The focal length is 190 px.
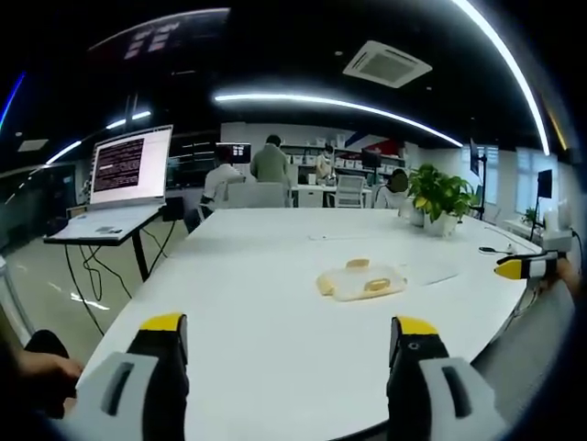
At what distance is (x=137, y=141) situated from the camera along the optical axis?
1.424 feet

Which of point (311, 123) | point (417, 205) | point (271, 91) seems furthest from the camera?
point (311, 123)

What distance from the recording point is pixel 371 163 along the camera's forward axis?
4.093 meters

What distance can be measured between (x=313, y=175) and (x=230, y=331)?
539.4 centimetres

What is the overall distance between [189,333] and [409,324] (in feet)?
0.956

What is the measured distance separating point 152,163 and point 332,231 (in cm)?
69.9

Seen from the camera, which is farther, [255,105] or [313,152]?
[313,152]

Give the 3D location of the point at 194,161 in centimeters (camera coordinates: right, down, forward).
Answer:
(-261.7, -180.3, 459.1)

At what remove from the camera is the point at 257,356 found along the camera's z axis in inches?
8.43

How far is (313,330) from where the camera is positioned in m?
0.268

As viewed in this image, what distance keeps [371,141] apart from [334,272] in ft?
21.467

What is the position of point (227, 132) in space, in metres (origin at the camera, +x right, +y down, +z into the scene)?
(-1.973, -2.958, 5.311)

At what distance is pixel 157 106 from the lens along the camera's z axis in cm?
322.4

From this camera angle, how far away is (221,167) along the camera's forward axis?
1963 millimetres

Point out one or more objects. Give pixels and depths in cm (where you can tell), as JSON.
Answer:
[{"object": "clear plastic food container", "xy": [362, 280]}, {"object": "wide white bench", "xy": [275, 302], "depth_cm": 33.7}]

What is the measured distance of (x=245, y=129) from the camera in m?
5.355

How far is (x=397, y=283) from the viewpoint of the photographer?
1.225 ft

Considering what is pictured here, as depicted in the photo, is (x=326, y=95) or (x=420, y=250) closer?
(x=420, y=250)
